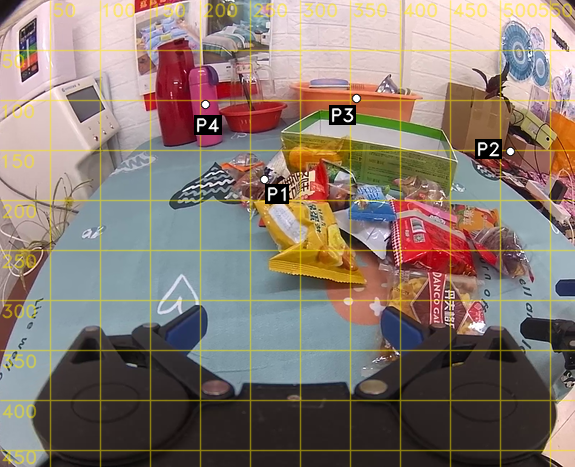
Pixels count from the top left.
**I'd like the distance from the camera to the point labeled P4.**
20 inches

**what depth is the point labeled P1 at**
13 inches

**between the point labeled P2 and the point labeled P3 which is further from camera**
The point labeled P2

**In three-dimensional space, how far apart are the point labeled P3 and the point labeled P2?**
29 inches

